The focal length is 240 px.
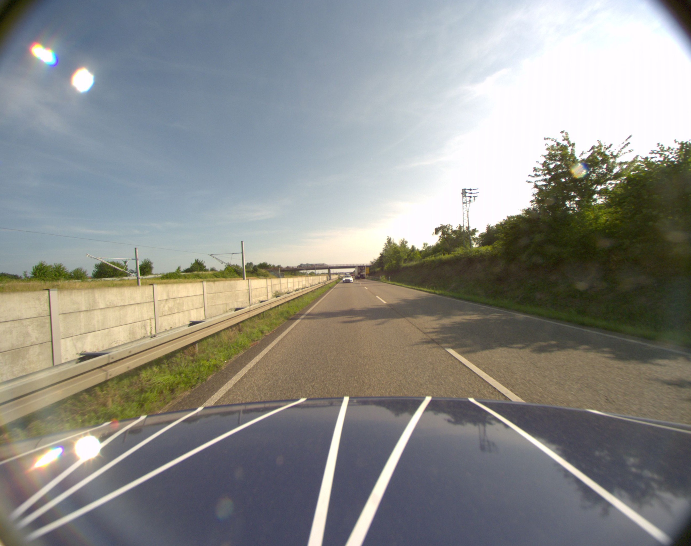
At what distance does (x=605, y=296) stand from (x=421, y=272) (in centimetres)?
2721

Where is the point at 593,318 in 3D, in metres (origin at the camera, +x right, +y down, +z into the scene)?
(8.45, 1.49, 8.33)

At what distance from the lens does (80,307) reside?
34.7ft

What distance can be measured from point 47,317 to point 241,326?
8934 millimetres

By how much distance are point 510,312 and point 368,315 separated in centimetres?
529

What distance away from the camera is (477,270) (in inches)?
803

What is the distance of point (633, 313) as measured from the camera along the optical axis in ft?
24.6

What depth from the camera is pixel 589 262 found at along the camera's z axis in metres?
10.9

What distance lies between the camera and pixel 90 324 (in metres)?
10.9

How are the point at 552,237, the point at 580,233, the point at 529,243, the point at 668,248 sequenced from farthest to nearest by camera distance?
1. the point at 529,243
2. the point at 552,237
3. the point at 580,233
4. the point at 668,248

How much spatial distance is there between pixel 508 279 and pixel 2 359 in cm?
2303

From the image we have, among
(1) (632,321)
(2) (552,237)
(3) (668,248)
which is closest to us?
(1) (632,321)

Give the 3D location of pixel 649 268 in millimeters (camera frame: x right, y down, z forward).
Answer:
(10796, -257, 8656)

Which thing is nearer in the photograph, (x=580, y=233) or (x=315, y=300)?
(x=580, y=233)

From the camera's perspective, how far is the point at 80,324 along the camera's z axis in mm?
10535

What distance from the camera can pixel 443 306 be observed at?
1143 centimetres

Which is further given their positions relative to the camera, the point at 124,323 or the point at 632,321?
the point at 124,323

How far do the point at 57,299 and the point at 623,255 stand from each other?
22.6 metres

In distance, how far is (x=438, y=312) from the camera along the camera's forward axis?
9.91 meters

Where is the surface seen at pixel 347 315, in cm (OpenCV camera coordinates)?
(4, 162, 978)

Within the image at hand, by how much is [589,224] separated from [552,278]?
2818 millimetres

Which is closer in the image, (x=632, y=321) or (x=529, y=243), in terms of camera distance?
(x=632, y=321)

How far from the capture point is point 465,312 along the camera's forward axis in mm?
9624
